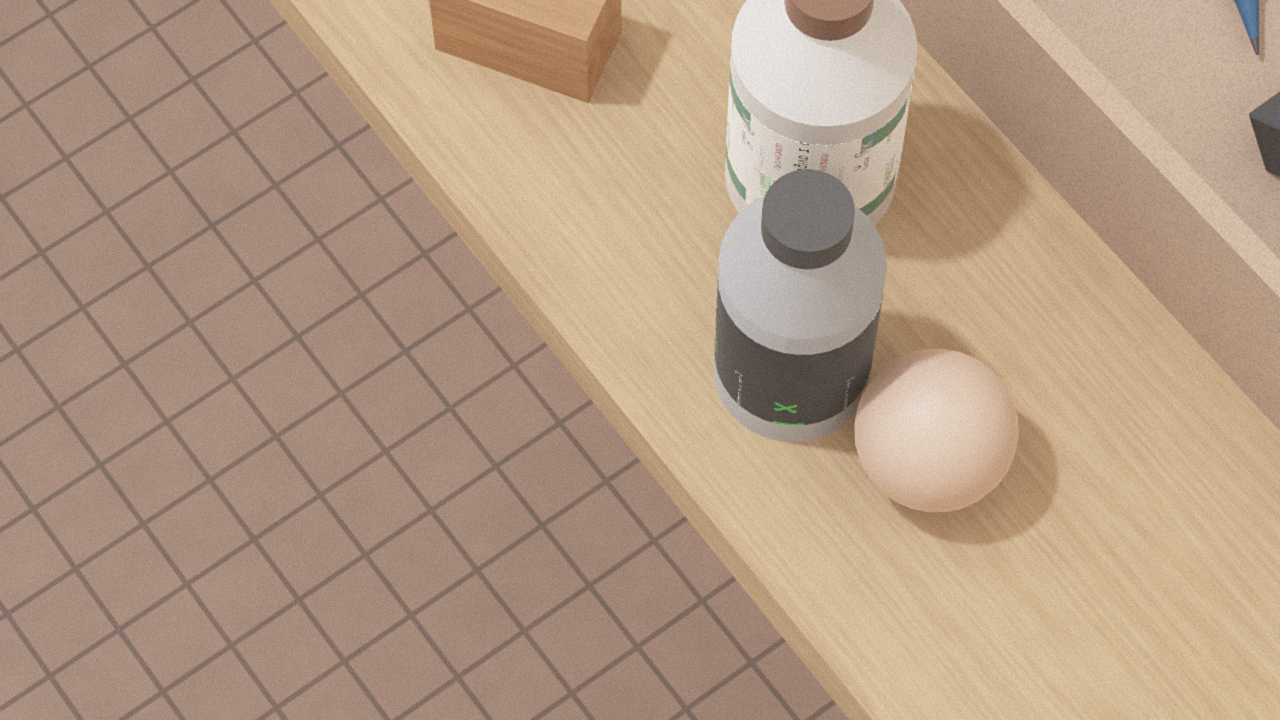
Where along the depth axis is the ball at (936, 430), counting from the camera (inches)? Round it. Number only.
41

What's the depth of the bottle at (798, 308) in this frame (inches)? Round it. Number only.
39

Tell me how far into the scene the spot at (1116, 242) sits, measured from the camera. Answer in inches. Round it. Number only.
44

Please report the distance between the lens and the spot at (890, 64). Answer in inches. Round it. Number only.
41

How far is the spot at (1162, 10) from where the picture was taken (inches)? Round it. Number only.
46

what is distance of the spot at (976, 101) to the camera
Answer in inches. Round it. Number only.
45

